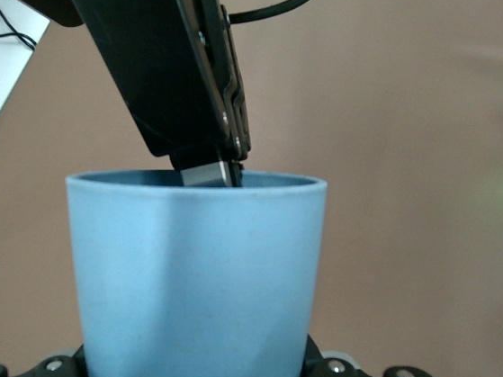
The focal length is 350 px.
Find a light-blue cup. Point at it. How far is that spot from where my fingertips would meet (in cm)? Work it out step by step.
Where the fingertips would meet: at (204, 339), depth ≈ 16.4 cm
Light-blue cup: at (196, 277), depth ≈ 9.6 cm
Ahead = object depth − fingertip depth = 9.6 − 16.4 = -6.8 cm
Right of the fingertips ≈ 0.2 cm
Down from the fingertips ≈ -4.3 cm
Total distance = √(ahead² + right² + down²) = √((-6.8)² + 0.2² + (-4.3)²) = 8.0 cm
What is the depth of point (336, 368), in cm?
11.0
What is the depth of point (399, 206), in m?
0.581
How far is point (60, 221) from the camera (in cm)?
57.5
